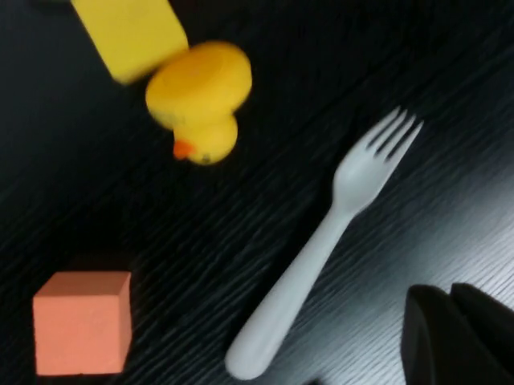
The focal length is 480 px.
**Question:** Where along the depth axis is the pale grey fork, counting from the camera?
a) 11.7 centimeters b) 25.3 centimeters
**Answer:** b)

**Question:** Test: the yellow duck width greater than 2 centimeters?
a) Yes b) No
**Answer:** a)

